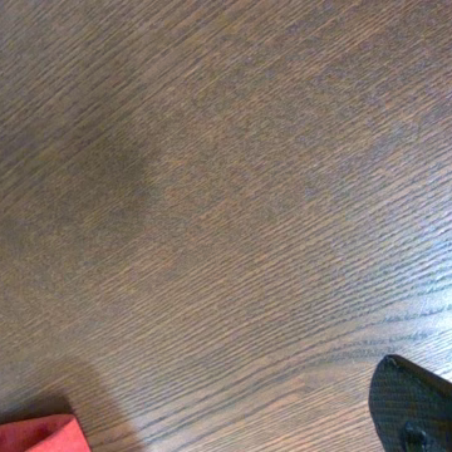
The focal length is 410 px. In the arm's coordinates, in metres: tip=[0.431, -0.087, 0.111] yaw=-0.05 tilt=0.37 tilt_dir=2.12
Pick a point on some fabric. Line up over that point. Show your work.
Fabric: pixel (52, 433)
Going straight down, the gripper lands at: (230, 264)
Offset right in the picture ≈ -0.103 m
Offset up in the picture ≈ -0.106 m
Picture right, in the arm's axes = (cos(yaw), sin(yaw)) = (cos(-0.05), sin(-0.05)) = (0.999, -0.050)
Picture up, in the arm's axes = (-sin(yaw), cos(yaw)) = (0.050, 0.999)
Move = offset right · picture right + offset up · picture up = -0.103 · (0.999, -0.050) + (-0.106) · (0.050, 0.999) = (-0.108, -0.101) m
New position = tip + move = (0.431, -0.087) + (-0.108, -0.101) = (0.323, -0.188) m
Length of the move = √((-0.108)² + (-0.101)²) = 0.148 m
Lined up already (within 0.02 m)? 0.148 ≥ 0.02, so no
